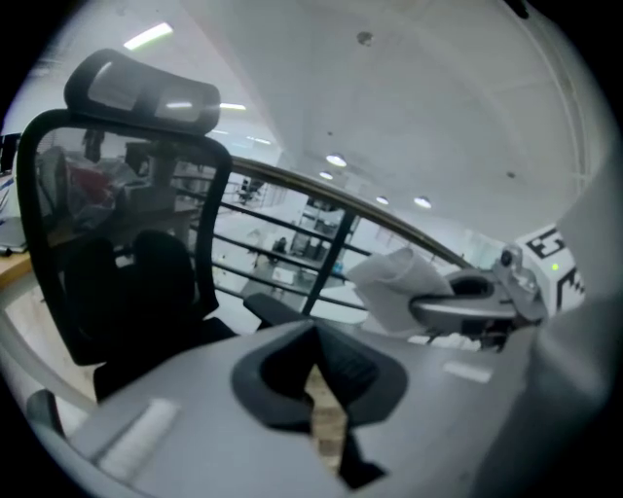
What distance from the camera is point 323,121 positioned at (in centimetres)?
298.4

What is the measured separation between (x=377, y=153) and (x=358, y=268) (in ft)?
15.238

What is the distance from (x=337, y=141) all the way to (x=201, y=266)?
15.282 ft

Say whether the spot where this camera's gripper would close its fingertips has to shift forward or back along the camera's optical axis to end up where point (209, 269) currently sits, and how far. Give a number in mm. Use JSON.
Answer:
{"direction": "forward", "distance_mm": 265}

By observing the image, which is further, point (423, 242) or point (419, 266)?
point (423, 242)

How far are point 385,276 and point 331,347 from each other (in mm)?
82

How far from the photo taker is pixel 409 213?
5.609 meters

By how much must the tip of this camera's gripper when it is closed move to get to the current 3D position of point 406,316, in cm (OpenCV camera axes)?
(9.2, 1.8, 2.3)

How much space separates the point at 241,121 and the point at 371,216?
17.147ft

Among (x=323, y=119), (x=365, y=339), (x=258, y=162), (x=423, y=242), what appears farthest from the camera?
(x=323, y=119)

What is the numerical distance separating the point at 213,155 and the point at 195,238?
23.0 centimetres

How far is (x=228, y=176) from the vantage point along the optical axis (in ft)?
1.196

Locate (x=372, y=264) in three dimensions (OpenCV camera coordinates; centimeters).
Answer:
(5.8, 1.4, 13.8)

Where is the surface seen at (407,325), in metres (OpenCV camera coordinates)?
(0.104, 0.084, 0.135)

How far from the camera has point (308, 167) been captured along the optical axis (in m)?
5.389

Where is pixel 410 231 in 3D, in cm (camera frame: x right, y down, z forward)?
(51.4, -9.9, 68.7)

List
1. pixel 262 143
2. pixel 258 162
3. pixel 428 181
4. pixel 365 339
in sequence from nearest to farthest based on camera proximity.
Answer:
pixel 365 339 < pixel 258 162 < pixel 428 181 < pixel 262 143

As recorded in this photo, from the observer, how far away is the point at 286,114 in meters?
2.364

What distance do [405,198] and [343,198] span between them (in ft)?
19.365

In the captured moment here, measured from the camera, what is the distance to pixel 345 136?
3311 millimetres

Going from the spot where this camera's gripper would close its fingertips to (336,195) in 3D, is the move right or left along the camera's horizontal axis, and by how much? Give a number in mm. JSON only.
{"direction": "right", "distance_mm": 95}

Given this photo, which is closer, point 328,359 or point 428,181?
point 328,359

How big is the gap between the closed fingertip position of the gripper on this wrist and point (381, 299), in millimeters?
70

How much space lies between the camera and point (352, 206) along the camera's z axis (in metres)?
0.636

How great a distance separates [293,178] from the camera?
589 mm

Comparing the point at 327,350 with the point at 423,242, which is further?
the point at 423,242

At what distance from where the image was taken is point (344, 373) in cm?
6.9
